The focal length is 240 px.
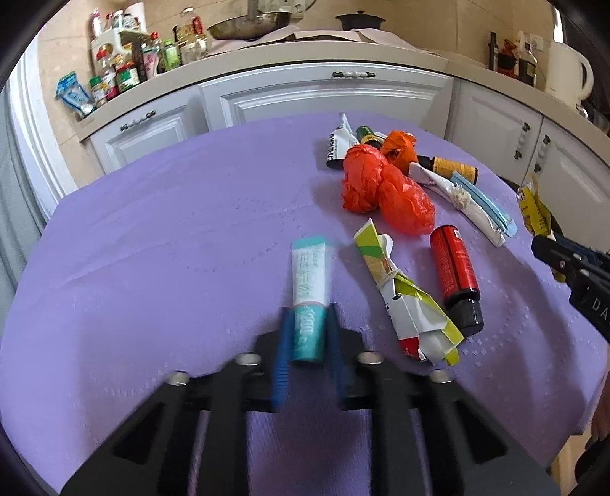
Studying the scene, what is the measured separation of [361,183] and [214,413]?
0.158 m

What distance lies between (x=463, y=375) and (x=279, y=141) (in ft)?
1.077

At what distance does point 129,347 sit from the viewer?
11.2cm

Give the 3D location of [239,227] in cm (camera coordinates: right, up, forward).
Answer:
(-5.5, 2.2, 18.0)

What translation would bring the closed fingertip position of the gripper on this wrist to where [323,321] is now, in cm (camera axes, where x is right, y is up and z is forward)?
(0.8, 0.2, -1.8)

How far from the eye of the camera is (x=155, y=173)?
11.12 inches

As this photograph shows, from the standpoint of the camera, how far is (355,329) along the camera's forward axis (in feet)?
0.389

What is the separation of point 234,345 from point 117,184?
0.369 metres

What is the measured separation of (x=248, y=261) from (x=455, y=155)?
30.3 centimetres

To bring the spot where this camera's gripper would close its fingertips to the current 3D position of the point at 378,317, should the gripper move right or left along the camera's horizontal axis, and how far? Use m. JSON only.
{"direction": "right", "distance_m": 0.039}

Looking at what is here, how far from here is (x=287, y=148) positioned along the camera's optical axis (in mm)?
278

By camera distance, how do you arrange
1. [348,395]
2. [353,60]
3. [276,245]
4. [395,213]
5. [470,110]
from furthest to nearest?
[470,110], [353,60], [276,245], [395,213], [348,395]

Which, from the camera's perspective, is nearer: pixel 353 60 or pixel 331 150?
pixel 331 150

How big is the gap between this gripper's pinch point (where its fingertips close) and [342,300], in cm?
2.2

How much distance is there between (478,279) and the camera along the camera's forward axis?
0.130 meters

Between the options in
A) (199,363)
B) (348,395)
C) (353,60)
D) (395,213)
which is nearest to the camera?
(348,395)

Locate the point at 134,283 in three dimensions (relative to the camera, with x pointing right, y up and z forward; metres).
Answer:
(-0.139, -0.022, 0.148)

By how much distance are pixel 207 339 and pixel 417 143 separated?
33.8 centimetres

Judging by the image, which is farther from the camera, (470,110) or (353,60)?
(470,110)

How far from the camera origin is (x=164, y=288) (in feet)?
0.473

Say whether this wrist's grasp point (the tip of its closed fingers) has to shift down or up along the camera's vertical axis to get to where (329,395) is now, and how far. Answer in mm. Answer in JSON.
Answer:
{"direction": "down", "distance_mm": 31}

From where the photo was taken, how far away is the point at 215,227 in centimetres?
18.3

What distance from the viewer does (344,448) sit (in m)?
0.078

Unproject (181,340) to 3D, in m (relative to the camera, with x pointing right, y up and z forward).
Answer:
(-0.075, -0.050, 0.117)

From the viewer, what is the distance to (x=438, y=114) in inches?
23.58

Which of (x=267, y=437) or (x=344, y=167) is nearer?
(x=267, y=437)

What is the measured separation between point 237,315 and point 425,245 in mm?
135
